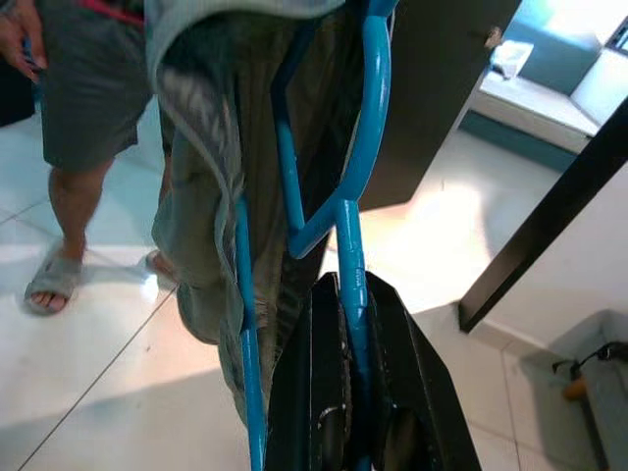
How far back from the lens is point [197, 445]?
84.1 cm.
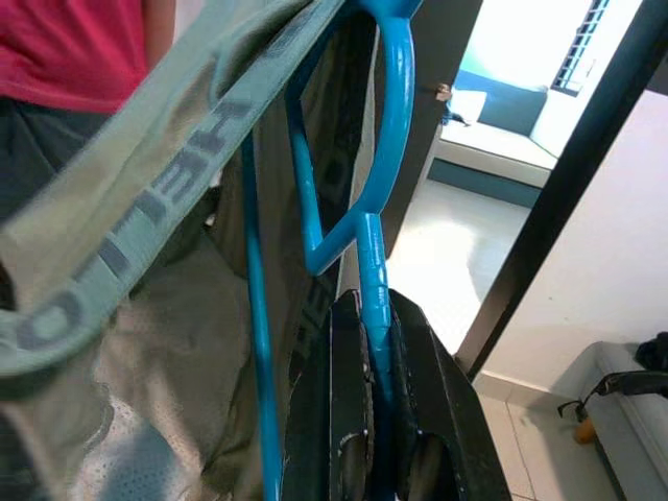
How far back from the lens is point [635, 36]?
93.8 cm.
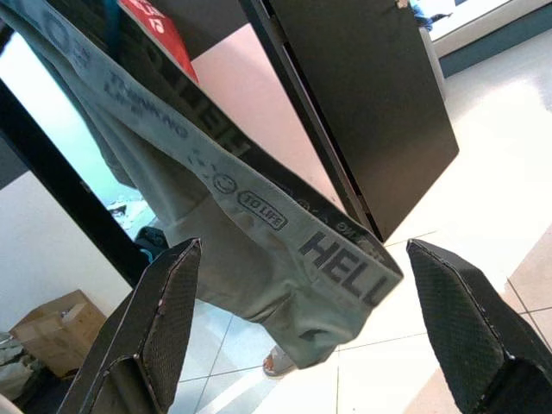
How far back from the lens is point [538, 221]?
107.3 cm.
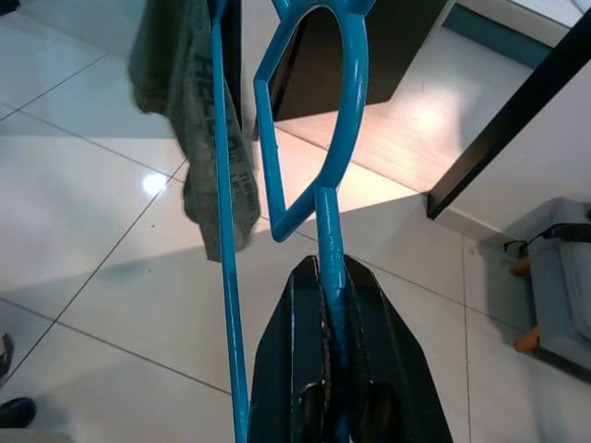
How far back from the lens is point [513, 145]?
111.0 cm.
